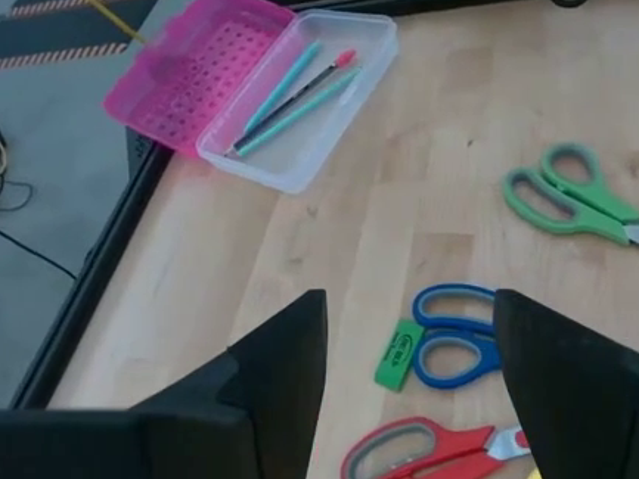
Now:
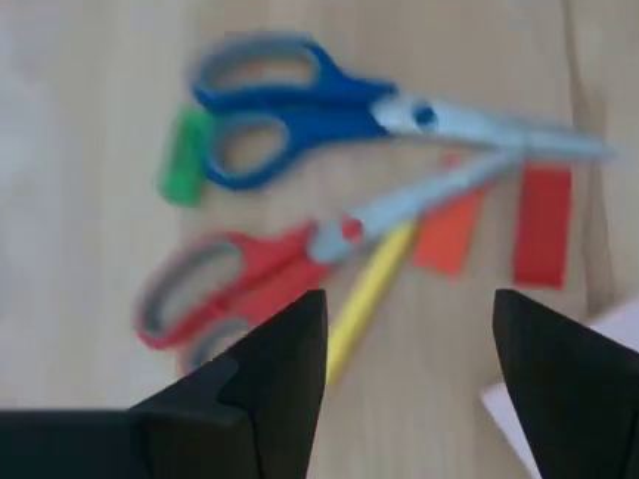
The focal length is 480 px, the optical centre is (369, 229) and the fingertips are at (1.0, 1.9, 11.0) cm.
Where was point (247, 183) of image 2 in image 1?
[444, 386]
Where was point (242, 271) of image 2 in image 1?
[432, 450]
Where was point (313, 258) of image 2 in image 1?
[491, 453]
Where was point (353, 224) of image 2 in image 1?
[522, 435]
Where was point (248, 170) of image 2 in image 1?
[446, 376]
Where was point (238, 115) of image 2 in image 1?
[442, 334]
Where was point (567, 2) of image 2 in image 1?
out of view
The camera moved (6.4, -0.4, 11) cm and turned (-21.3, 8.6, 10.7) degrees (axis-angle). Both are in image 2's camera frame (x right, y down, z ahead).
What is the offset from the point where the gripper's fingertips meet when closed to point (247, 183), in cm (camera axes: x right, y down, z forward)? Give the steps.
In image 1: (444, 386)
Lens distortion: small
Corrected for the turn = (444, 386) rotated by (21.3, -8.6, -10.7) degrees = (379, 193)
Parallax in x = 379 - 247 = 132 px
Pixels from centre = 379 - 369 = 10 px
Depth = (focal length * move right - pixels from centre * move ahead) / parallax = (480 * 6.4 - 10 * 11) / 132 = (3072 - 110) / 132 = 2962 / 132 = 22.4 cm
Right of the camera = (x - centre x) * depth / focal length = (247 - 369) * 22.4 / 480 = -5.7 cm
Down from the camera = (y - centre y) * depth / focal length = (183 - 229) * 22.4 / 480 = -2.1 cm
From the fingertips = (right, down, depth) - fingertips = (-5.7, -2.1, 22.4) - (1.0, 1.9, 11.0) = (-6.7, -4.0, 11.4) cm
Between the fingers? no
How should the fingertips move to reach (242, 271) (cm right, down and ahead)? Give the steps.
In image 1: (432, 450)
Lens distortion: small
Corrected for the turn = (432, 450) rotated by (21.3, -8.6, -10.7) degrees = (377, 250)
Parallax in x = 377 - 242 = 135 px
Pixels from centre = 377 - 369 = 8 px
Depth = (focal length * move right - pixels from centre * move ahead) / parallax = (480 * 6.4 - 8 * 11) / 135 = (3072 - 88) / 135 = 2984 / 135 = 22.1 cm
Right of the camera = (x - centre x) * depth / focal length = (242 - 369) * 22.1 / 480 = -5.8 cm
Down from the camera = (y - centre y) * depth / focal length = (271 - 229) * 22.1 / 480 = 1.9 cm
From the fingertips = (right, down, depth) - fingertips = (-5.8, 1.9, 22.1) - (1.0, 1.9, 11.0) = (-6.8, 0.0, 11.1) cm
Between the fingers? no
